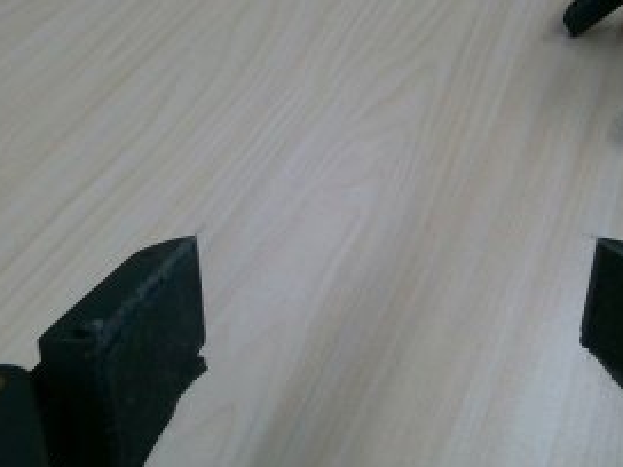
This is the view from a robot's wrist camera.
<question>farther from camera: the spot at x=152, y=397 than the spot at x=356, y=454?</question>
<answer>no</answer>
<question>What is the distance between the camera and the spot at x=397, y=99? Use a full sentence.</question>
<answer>The spot at x=397, y=99 lies at roughly 305 mm from the camera.</answer>
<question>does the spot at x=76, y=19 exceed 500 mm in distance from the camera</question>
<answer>no</answer>
